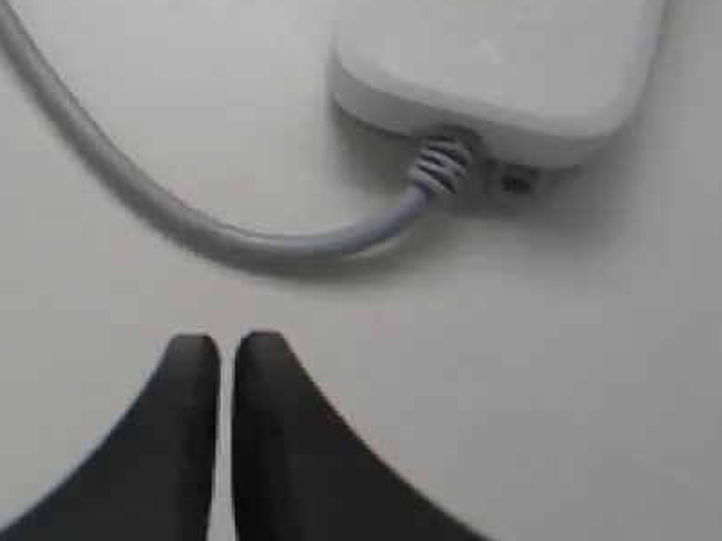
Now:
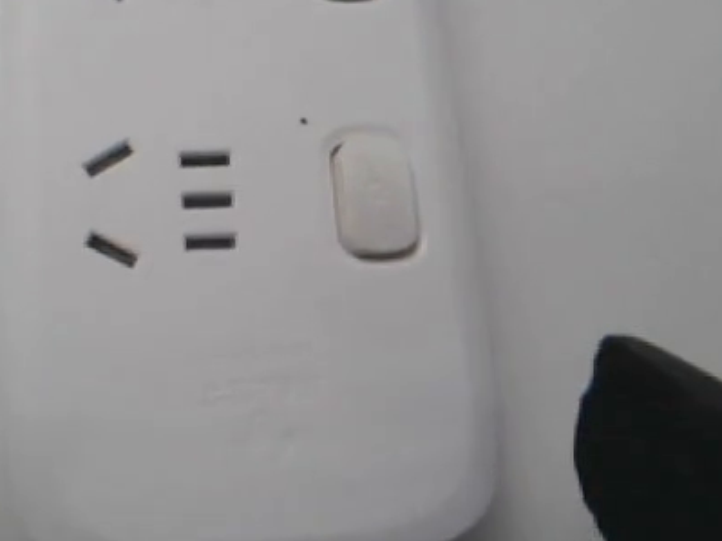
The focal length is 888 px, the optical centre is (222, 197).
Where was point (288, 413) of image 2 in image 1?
[506, 40]
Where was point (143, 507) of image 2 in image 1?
[405, 58]
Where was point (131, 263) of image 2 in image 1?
out of view
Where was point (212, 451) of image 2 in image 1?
[453, 44]
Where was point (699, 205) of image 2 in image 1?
out of view
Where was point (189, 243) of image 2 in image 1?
out of view
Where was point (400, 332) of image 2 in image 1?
[594, 22]
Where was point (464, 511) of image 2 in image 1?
[595, 126]
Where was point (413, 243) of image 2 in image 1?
out of view
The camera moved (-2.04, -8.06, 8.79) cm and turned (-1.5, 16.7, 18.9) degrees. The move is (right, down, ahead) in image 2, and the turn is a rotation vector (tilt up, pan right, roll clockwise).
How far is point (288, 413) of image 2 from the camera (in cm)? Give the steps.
Match in image 1: (506, 40)
Lens distortion: small
With the camera's turn undone = (506, 40) rotated by (1.5, -16.7, -18.9) degrees = (177, -17)
Parallax in y = -17 - 413 = -430 px
Pixels from centre = -17 - 197 = -214 px
Depth = (focal length · move down - pixels from centre · move ahead) / parallax = (888 · (-8.06) - (-214) · 8.79) / (-430) = (-7157.28 - (-1881.06)) / (-430) = -5276.22 / (-430) = 12.3 cm
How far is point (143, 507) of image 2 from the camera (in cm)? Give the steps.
Match in image 1: (405, 58)
Lens distortion: small
With the camera's turn undone = (405, 58) rotated by (1.5, -16.7, -18.9) degrees = (90, 27)
Parallax in y = 27 - 507 = -480 px
Pixels from centre = 27 - 197 = -170 px
Depth = (focal length · move down - pixels from centre · move ahead) / parallax = (888 · (-8.06) - (-170) · 8.79) / (-480) = (-7157.28 - (-1494.3)) / (-480) = -5662.98 / (-480) = 11.8 cm
